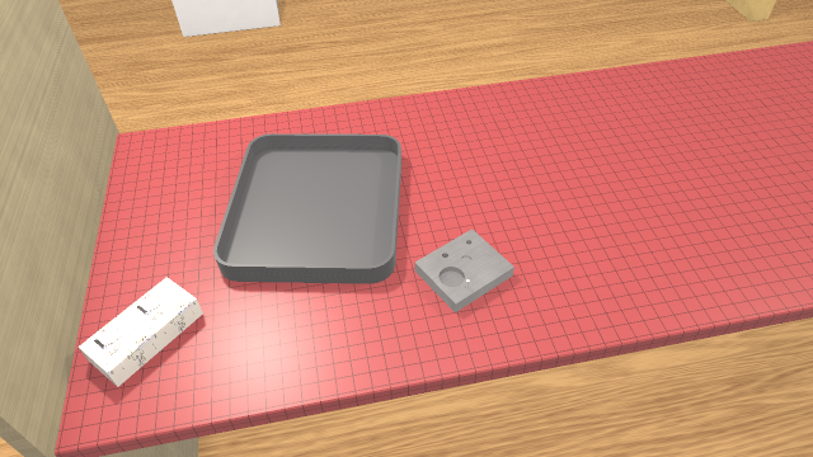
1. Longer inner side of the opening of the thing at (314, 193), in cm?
29.7 cm
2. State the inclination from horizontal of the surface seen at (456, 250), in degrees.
1°
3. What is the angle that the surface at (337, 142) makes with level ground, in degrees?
87°
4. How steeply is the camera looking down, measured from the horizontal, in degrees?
47°
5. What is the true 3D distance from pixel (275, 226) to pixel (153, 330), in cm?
25.2 cm
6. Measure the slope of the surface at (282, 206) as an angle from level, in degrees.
0°
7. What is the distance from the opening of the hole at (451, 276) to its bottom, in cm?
1.0 cm
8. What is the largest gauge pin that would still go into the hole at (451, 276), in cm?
3.7 cm
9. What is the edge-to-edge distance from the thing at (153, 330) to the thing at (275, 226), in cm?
6.3 cm
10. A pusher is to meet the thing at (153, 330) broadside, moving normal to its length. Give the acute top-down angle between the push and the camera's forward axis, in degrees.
53°
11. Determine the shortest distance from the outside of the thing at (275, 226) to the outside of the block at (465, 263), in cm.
3.1 cm
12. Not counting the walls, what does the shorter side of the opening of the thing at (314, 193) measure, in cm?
26.0 cm
